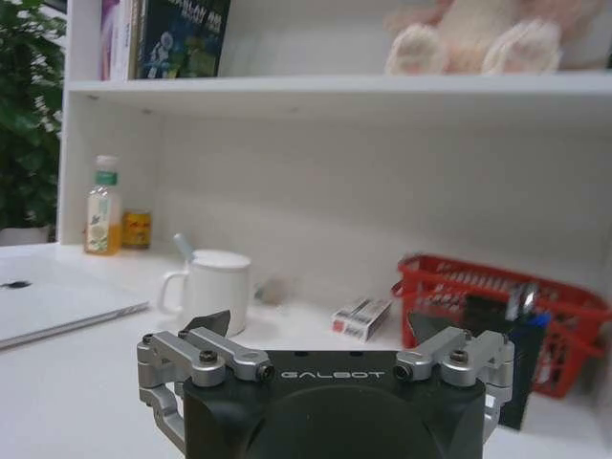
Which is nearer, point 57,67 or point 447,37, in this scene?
point 447,37

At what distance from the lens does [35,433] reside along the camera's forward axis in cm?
27.8

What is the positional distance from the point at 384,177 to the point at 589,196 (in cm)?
30.7

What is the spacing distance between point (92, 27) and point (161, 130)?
0.264 metres

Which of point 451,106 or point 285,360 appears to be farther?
point 451,106

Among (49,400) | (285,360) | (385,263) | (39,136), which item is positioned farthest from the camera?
(39,136)

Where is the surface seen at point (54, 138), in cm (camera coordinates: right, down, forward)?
(-146.8, -56.3, 221.2)

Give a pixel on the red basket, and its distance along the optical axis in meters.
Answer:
(436,291), 0.472 meters

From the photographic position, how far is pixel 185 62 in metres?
0.749

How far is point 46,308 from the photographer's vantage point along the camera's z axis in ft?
1.530

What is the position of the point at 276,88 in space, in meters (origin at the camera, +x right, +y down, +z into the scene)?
(-0.033, -0.195, 0.507)

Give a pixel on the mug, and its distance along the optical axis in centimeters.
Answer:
(212, 288), 46.5 centimeters

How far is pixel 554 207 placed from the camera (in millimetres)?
558

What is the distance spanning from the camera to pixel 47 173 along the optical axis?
2.360 metres

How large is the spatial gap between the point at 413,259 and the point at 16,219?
8.823ft

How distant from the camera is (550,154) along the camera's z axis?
1.825 ft

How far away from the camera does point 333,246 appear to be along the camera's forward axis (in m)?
0.746

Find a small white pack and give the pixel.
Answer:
(362,316)

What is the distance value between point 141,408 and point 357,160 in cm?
54.3

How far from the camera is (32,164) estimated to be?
2195 millimetres
